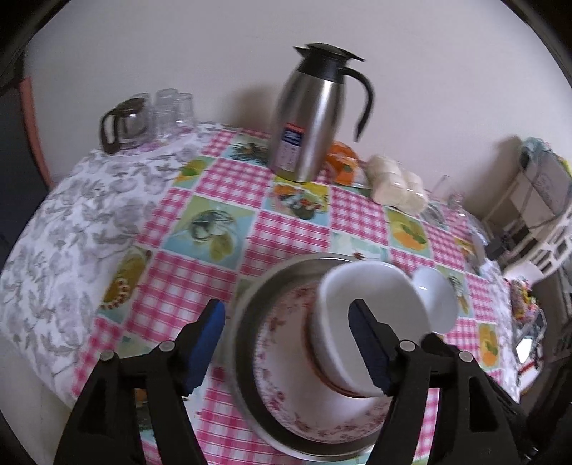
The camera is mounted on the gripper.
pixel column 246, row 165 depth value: 0.42 m.
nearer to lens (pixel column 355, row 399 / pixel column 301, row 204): Pixel column 355, row 399.
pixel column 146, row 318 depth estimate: 0.22 m.
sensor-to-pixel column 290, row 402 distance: 0.17 m.
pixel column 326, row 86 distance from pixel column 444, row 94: 0.39 m.
